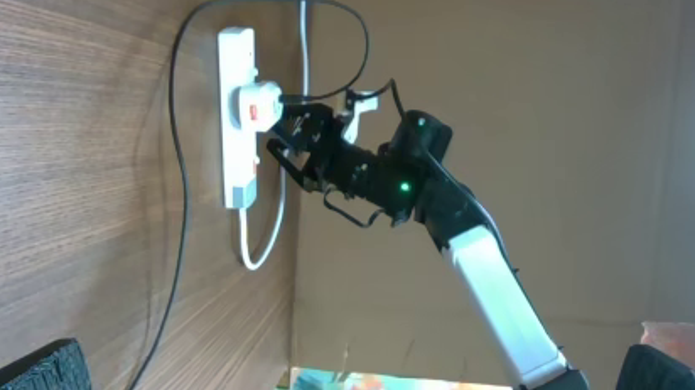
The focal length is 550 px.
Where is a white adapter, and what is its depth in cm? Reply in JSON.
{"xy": [250, 107], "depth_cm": 58.3}
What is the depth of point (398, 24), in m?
0.959
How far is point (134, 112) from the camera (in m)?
0.417
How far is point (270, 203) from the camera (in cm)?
82.6
